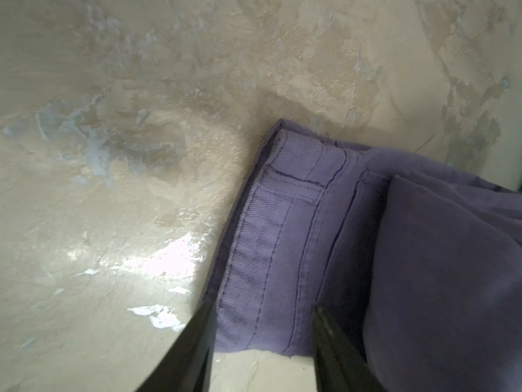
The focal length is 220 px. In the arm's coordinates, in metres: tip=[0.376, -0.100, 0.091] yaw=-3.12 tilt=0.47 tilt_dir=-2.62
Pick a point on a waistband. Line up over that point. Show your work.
Waistband: at (267, 253)
Where the gripper would land: (227, 243)
Error right in the picture ≈ 0.029 m
Error up in the picture ≈ -0.012 m
Picture right, in the arm's axes = (cos(yaw), sin(yaw)) = (cos(-3.12), sin(-3.12)) = (-1.000, -0.022)
Picture up, in the arm's axes = (-sin(yaw), cos(yaw)) = (0.022, -1.000)
Move = error right × picture right + error up × picture up = 0.029 × (-1.000, -0.022) + (-0.012) × (0.022, -1.000) = (-0.029, 0.011) m
Goal = tip + move = (0.376, -0.100) + (-0.029, 0.011) = (0.347, -0.089) m
Length of the move = √((-0.029)² + 0.011²) = 0.031 m
Lined up to begin with (within 0.02 m)? 0.031 ≥ 0.02, so no
